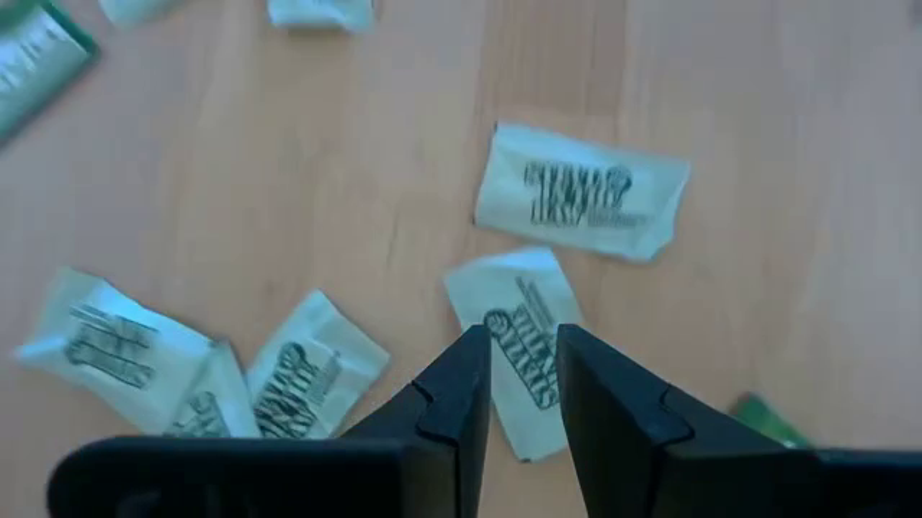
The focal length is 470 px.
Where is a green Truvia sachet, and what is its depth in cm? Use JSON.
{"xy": [46, 48], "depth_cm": 16.6}
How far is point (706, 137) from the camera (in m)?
0.148
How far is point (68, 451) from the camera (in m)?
0.147
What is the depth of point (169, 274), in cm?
15.3
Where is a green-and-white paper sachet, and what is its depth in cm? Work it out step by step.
Position in the image: (574, 193)
Edges: (485, 171), (676, 215)
Size in pixels = sqrt((676 - 485)^2 + (215 - 171)^2) = 196 px
Actual size ≈ 6.2 cm
Depth = focal length * actual size / size in pixels = 470 * 6.2 / 196 = 14.9 cm
